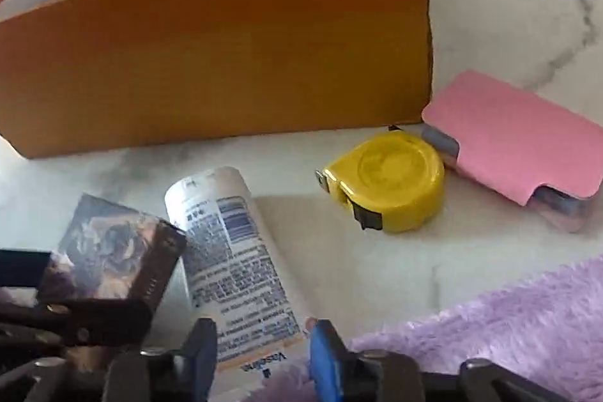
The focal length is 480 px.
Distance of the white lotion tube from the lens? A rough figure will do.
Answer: ~22 cm
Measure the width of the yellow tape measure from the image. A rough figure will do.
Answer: ~5 cm
